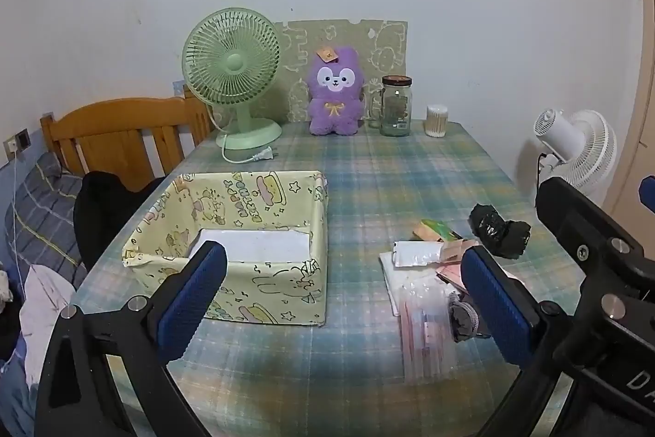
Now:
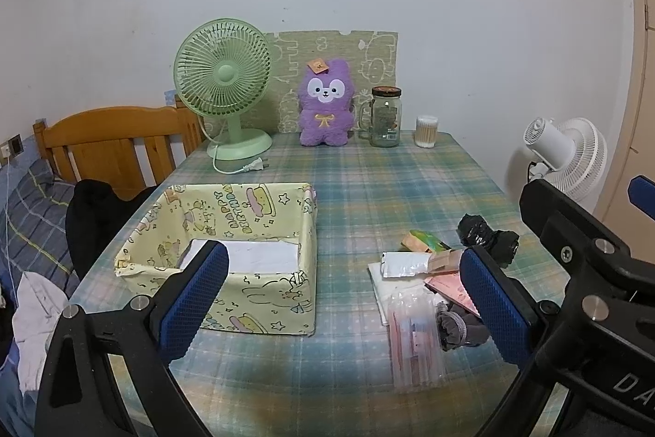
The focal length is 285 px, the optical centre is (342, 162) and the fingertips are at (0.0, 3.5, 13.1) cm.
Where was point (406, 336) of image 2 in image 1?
[418, 326]
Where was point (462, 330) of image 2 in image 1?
[473, 321]
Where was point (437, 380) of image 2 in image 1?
[448, 372]
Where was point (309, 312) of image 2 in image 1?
[320, 302]
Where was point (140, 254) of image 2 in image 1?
[148, 244]
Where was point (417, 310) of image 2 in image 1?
[428, 301]
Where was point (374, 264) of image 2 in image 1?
[385, 253]
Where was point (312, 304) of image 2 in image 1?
[323, 294]
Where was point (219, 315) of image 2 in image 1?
[228, 305]
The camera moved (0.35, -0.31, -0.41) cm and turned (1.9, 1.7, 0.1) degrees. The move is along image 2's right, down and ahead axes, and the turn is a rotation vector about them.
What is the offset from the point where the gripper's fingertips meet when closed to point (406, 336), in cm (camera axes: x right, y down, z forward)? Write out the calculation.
Match in image 1: (418, 326)
Lens distortion: too large to triangulate
Depth by eye ≈ 22.7 cm
Right of the camera ≈ 6.1 cm
Down from the camera ≈ 16.3 cm
From the fingertips = (right, down, depth) - fingertips = (6.1, 16.3, 22.7) - (0.0, 3.5, 13.1) = (6.1, 12.8, 9.6) cm
Between the fingers? no
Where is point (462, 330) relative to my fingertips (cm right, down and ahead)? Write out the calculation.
Match in image 1: (473, 321)
Lens distortion: too large to triangulate
Depth by eye ≈ 21.6 cm
Right of the camera ≈ 11.2 cm
Down from the camera ≈ 15.7 cm
From the fingertips = (right, down, depth) - fingertips = (11.2, 15.7, 21.6) - (0.0, 3.5, 13.1) = (11.2, 12.2, 8.5) cm
Between the fingers? no
